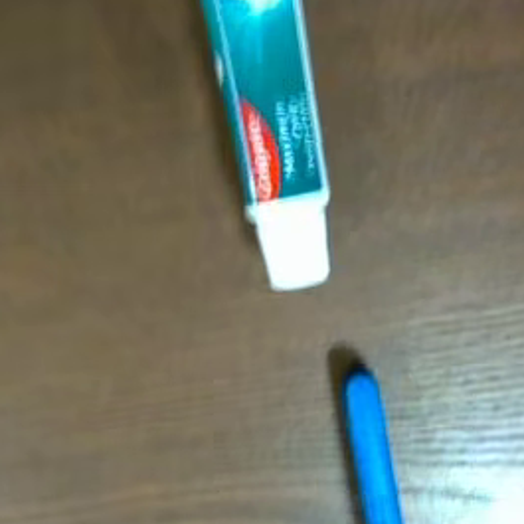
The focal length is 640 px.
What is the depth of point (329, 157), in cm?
17.7
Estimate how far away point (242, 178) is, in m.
0.16
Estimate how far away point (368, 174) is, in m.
0.18
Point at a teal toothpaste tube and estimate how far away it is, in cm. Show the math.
Location: (279, 190)
Edge pixels: (236, 139), (319, 125)
Span in the image = √((319 − 236)² + (139 − 125)²) = 84 px
Actual span ≈ 2.1 cm
Distance = focal length × actual span / span in the image = 640 × 2.1 / 84 = 16.0 cm
